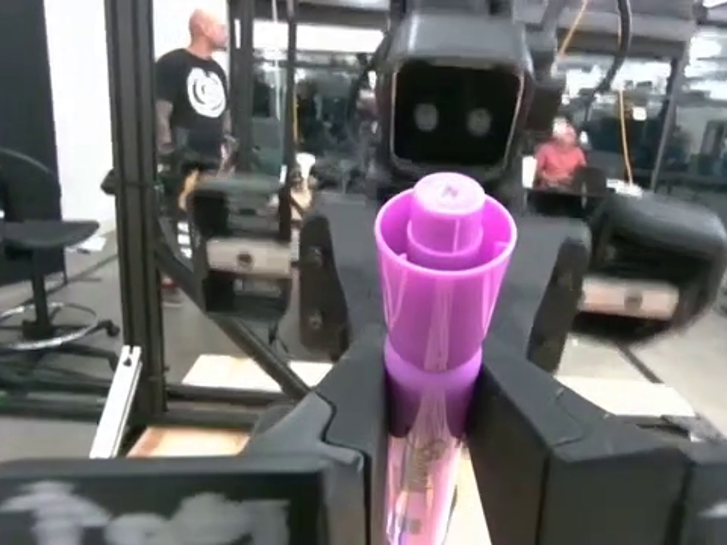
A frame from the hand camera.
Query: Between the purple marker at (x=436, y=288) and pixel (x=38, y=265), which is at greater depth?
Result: pixel (x=38, y=265)
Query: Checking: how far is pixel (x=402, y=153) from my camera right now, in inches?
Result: 6.9 inches
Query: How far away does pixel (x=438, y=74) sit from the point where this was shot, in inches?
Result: 6.1 inches
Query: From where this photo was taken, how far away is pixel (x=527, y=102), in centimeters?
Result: 15.8 centimeters
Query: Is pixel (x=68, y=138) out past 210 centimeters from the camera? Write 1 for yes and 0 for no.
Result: 1
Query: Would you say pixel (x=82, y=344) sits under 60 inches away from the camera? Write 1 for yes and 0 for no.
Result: 0
